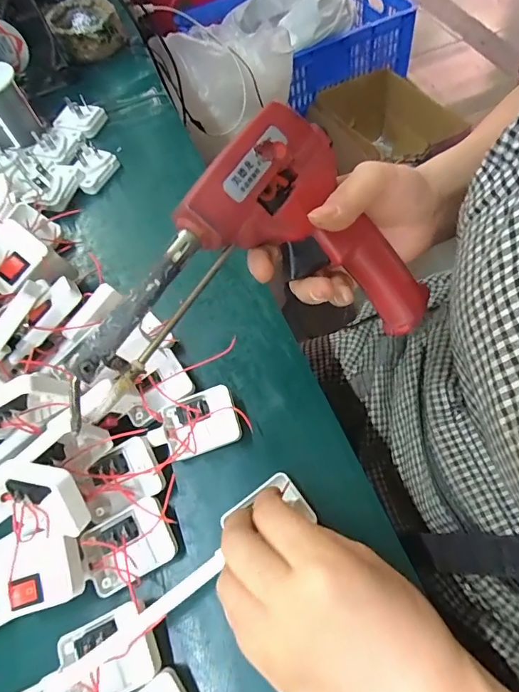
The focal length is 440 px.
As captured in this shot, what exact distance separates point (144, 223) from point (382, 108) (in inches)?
46.19

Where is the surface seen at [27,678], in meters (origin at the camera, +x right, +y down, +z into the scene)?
(-0.123, 0.177, 0.261)

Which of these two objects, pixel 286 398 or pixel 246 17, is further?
pixel 246 17

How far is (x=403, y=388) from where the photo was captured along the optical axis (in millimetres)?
386

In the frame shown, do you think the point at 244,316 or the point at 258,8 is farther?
the point at 258,8

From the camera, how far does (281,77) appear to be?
87.3cm

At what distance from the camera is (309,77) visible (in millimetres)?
1135

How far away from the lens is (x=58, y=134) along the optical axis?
458mm

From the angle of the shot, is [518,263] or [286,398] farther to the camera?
[286,398]

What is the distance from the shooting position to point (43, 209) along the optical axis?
1.352 ft

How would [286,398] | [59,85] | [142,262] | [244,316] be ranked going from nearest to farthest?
1. [286,398]
2. [244,316]
3. [142,262]
4. [59,85]

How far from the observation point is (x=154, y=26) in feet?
2.517

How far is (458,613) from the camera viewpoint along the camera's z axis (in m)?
0.328

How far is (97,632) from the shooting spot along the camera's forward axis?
0.843ft

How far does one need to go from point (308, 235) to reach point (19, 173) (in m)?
0.348

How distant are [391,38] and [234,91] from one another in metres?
0.661

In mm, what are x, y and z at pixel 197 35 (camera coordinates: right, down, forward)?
(-114, -577, 787)

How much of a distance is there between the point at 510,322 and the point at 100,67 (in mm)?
557

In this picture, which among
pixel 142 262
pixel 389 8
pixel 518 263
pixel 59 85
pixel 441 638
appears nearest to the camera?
pixel 518 263

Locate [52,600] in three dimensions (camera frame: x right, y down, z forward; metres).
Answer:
(-0.108, 0.132, 0.251)

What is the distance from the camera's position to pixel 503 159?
0.639ft

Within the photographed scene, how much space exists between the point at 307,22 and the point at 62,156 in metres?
0.916

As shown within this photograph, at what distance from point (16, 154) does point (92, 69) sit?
0.161m
